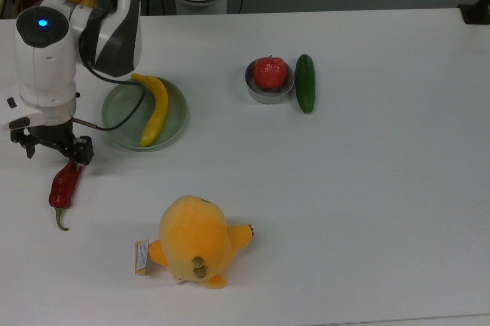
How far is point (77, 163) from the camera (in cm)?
80.4
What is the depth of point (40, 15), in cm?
57.1
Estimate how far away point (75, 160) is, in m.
0.797
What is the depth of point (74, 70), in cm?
63.1
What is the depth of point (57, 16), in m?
0.579
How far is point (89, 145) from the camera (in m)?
0.781
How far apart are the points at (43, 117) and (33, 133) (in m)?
0.078
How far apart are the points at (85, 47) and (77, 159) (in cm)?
24.2
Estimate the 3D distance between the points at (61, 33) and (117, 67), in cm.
11.5
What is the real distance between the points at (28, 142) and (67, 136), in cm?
9.0
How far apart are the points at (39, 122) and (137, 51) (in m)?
0.200
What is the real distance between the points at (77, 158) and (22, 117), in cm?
16.9
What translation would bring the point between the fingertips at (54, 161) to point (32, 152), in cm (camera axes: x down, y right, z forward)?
-1.9, -3.8, -1.4
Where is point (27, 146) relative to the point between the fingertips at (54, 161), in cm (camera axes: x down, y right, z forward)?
-3.1, -3.1, -4.8
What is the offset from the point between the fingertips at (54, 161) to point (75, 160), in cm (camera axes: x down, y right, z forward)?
-0.3, 5.8, -3.9
